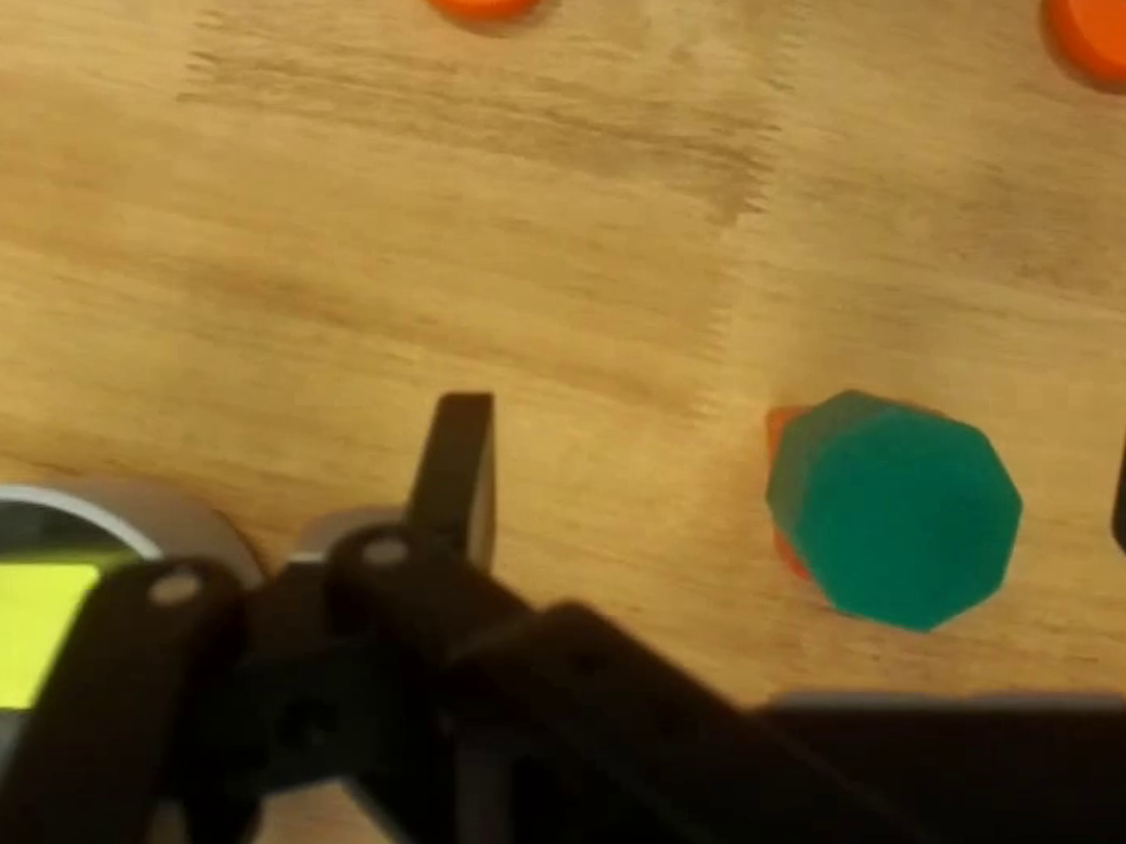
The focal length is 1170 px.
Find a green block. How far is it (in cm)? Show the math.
Location: (894, 516)
Edges: (860, 617), (914, 406)
Size in pixels = √((914 - 860)² + (617 - 406)²) = 218 px
Physical size ≈ 3.8 cm
Depth = focal length × physical size / size in pixels = 1170 × 3.8 / 218 = 20.4 cm
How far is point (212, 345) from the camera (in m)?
0.27
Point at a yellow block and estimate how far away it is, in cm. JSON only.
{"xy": [13, 635], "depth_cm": 23.0}
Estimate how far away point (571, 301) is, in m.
0.27
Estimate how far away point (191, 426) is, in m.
0.27
